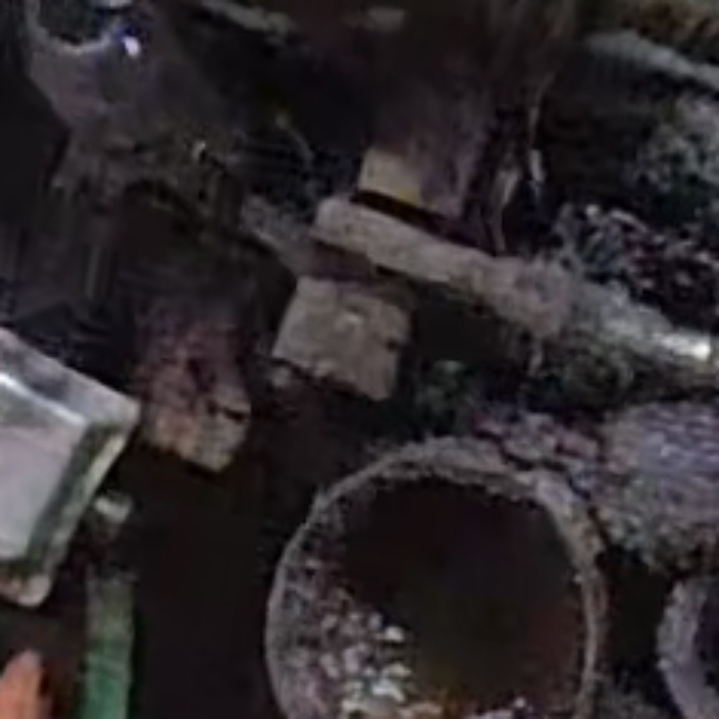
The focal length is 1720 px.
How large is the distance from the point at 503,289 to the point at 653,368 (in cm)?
5.6

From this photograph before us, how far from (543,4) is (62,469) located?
0.24 metres

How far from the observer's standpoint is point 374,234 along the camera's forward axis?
1.897 ft

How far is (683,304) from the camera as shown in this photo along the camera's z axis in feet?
2.25

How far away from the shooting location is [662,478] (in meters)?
0.57

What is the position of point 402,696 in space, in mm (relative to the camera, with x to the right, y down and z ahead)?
(15, 122, 617)

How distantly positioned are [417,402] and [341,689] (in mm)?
108

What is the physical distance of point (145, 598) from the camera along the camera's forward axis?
1277mm

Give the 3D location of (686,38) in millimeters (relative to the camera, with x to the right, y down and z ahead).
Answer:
(99, -97, 525)

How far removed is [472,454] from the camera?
57.6cm

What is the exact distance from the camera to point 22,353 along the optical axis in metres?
0.65

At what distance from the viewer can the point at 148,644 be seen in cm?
127.7

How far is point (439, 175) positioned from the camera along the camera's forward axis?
57.5 cm

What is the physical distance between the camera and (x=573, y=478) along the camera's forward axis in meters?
0.57

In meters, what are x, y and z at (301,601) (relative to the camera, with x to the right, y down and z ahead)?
(-0.021, 0.085, 0.606)

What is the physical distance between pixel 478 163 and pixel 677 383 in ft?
0.34
